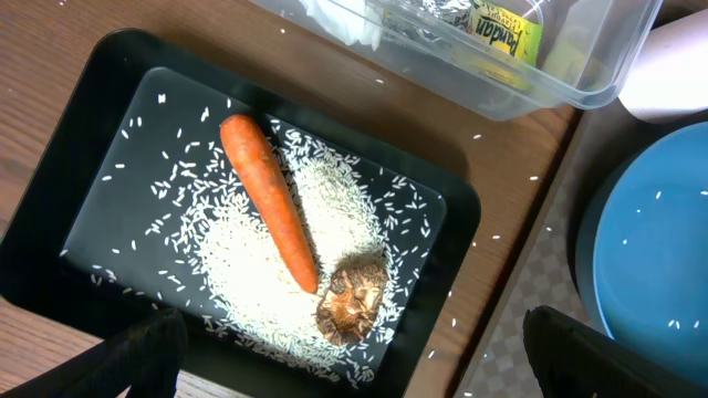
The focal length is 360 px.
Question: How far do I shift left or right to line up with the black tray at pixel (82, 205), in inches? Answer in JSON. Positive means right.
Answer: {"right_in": -7.7}

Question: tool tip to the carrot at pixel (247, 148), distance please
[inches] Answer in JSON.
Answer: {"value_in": 6.9}

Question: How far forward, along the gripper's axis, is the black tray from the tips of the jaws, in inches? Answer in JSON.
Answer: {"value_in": 6.2}

